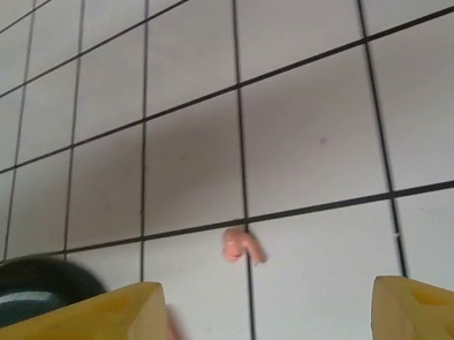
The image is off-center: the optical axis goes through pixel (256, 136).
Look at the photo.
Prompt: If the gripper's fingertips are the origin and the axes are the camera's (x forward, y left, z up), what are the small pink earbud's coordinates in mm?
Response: (203, 10, -36)

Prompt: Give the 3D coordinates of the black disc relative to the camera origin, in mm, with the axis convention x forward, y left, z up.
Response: (148, 73, -51)

